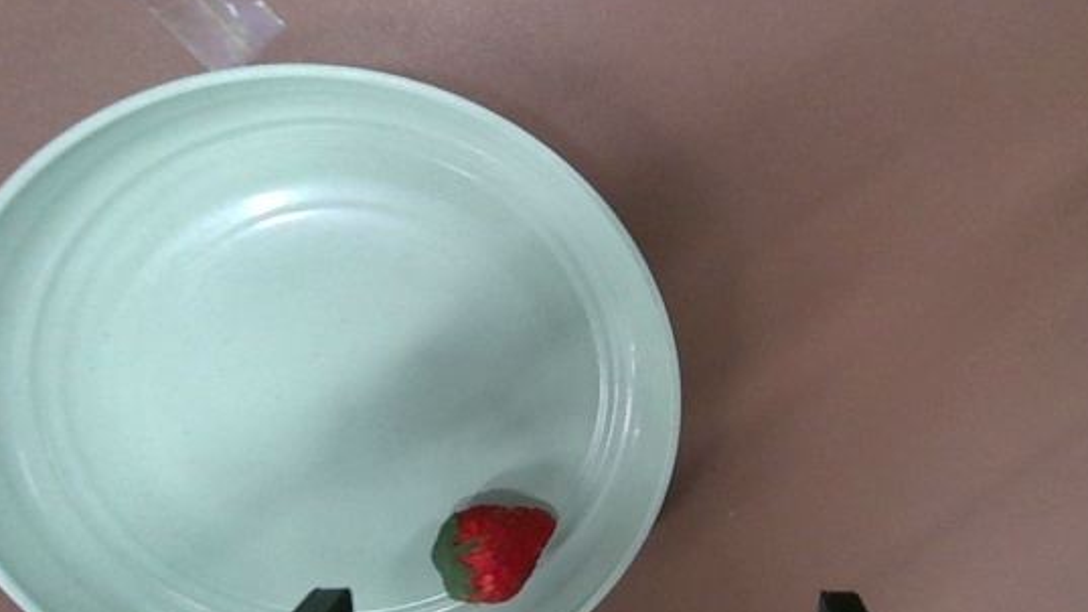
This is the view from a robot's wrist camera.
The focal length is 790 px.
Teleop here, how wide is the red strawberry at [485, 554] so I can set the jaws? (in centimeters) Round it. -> 3 centimeters
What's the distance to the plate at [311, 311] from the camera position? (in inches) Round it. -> 9 inches
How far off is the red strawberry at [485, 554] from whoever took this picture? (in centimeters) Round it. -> 24 centimeters
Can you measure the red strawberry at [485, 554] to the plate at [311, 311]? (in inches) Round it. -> 4 inches
